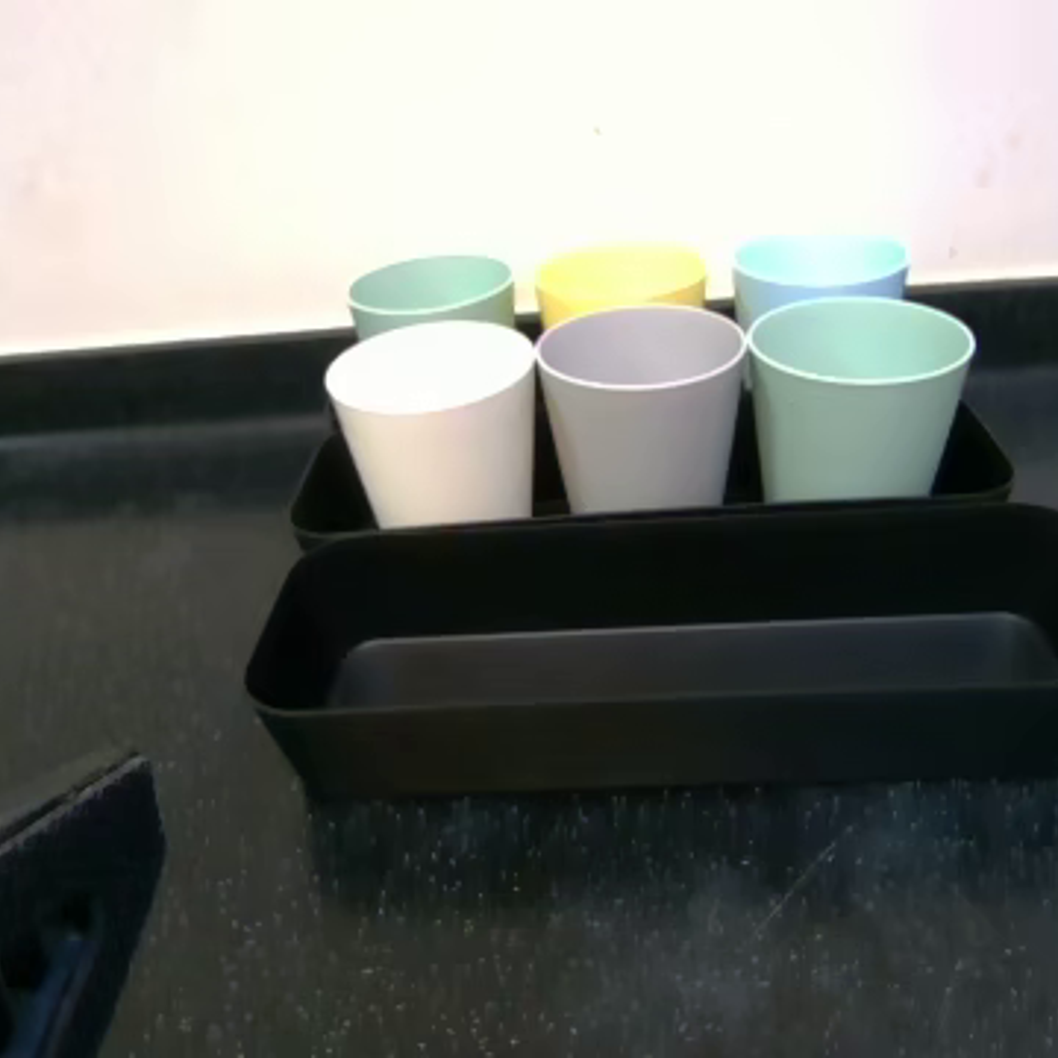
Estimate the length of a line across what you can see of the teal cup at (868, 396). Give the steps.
Real size ≈ 6.8 cm
Edges: (756, 402), (958, 393)
Apparent size = sqrt((958 - 756)^2 + (402 - 393)^2) = 202 px
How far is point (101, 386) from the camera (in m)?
0.532
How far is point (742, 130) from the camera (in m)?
0.462
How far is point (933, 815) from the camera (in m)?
0.272
